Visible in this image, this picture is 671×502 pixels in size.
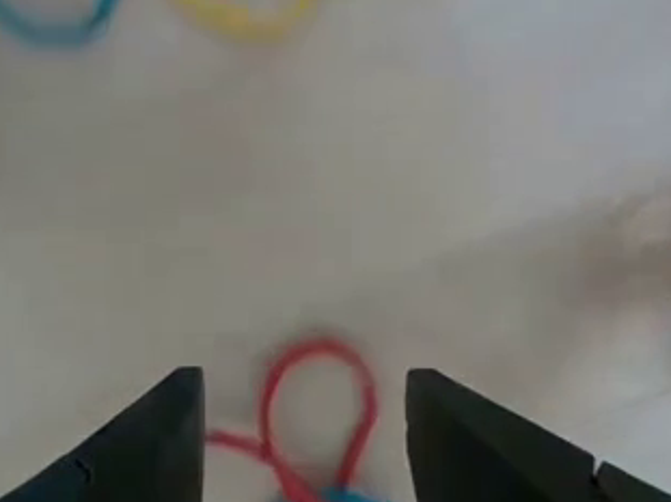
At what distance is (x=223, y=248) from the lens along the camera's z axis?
13.4cm

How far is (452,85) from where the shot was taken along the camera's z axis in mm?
136

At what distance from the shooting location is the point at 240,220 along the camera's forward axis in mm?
134

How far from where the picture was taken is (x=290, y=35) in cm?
12.9

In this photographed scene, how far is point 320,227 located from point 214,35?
4.1cm

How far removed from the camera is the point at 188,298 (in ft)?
0.44

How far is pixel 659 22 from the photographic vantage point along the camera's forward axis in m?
0.14

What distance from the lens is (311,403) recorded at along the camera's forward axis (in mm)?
144

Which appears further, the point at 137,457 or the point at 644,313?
the point at 644,313

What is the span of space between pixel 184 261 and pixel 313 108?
38 mm

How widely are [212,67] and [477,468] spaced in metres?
0.08

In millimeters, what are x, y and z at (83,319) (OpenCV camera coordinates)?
(-50, 14, 132)

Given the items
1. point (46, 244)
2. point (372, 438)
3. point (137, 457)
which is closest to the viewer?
point (137, 457)

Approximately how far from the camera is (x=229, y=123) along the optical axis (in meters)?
0.13

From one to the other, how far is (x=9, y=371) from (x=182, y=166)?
0.05 meters

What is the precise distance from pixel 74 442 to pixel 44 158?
58mm

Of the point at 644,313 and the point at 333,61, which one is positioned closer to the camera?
the point at 333,61

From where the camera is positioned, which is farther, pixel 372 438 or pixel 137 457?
pixel 372 438

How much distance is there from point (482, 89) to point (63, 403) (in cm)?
10.2

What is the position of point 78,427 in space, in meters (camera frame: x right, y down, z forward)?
(-0.053, 0.036, 0.136)

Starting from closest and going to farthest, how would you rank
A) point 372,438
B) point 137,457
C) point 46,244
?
point 137,457 < point 46,244 < point 372,438

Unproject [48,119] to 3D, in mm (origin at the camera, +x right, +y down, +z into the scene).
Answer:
(-53, -24, 123)

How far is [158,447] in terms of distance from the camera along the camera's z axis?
2.90 inches
